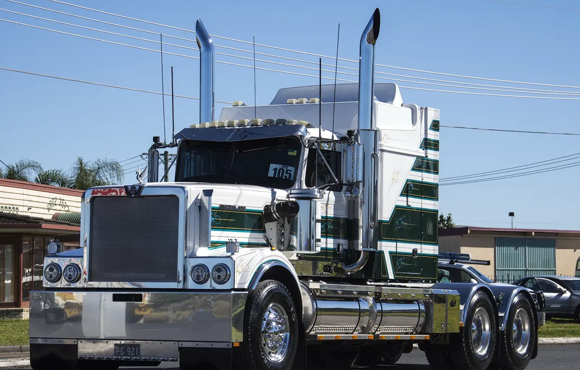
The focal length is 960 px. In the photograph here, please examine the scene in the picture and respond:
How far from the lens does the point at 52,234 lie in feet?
102

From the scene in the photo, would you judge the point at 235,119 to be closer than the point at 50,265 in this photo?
No

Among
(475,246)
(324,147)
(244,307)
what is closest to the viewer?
(244,307)

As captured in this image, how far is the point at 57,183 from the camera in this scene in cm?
4477

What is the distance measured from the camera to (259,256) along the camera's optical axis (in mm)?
10755

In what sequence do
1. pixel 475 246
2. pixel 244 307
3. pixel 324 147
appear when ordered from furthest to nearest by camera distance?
pixel 475 246 → pixel 324 147 → pixel 244 307

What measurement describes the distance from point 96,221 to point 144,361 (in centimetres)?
173

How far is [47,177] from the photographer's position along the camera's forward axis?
44521mm

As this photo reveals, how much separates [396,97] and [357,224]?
231 centimetres

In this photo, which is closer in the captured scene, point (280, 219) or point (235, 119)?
point (280, 219)

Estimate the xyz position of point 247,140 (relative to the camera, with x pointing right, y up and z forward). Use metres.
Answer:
(-0.55, 0.57, 12.45)

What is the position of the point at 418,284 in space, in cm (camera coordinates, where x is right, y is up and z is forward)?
(190, -147, 1419)

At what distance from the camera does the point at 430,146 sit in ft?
47.8

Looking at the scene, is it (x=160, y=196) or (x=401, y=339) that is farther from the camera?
(x=401, y=339)

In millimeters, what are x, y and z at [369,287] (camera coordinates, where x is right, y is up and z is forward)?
(1061, -1363, 12791)

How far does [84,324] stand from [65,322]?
263 millimetres

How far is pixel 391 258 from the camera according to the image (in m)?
13.6

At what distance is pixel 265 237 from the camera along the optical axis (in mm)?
11640

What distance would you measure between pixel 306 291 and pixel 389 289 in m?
1.93

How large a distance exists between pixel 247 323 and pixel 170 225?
142 centimetres

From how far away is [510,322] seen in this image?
15557 millimetres

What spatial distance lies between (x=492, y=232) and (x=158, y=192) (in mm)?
40601

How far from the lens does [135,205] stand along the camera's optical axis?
430 inches
